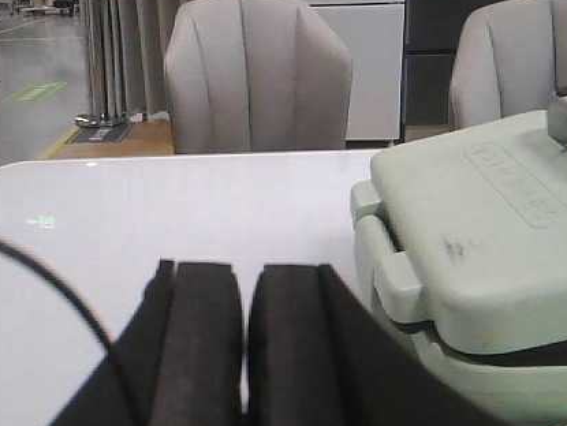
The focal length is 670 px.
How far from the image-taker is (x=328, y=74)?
1670 mm

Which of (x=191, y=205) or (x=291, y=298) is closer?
(x=291, y=298)

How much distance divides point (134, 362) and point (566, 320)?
1.034 ft

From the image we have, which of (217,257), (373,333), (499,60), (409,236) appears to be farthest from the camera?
(499,60)

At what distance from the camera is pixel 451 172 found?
489 millimetres

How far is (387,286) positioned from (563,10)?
1.178 meters

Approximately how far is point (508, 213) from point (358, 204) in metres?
0.125

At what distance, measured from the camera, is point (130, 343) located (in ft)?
0.291

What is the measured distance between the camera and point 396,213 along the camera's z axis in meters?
0.467

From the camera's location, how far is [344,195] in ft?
2.495

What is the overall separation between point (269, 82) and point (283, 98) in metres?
0.056

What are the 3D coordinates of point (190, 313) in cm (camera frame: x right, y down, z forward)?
(-1.3, 1.4, 9.7)

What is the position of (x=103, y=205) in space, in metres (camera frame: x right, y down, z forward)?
(-0.202, -0.008, 0.745)

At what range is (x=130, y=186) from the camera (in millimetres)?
799

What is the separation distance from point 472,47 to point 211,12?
0.681 meters

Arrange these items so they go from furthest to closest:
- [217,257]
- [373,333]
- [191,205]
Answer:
[191,205] > [217,257] > [373,333]

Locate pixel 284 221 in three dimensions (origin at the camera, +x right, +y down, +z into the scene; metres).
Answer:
(0.001, 0.009, 0.694)

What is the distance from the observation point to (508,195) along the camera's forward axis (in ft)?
1.431

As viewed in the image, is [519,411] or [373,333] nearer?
[373,333]

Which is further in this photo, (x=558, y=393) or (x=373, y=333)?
(x=558, y=393)

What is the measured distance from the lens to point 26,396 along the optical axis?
1.439 ft

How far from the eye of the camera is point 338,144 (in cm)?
172.0
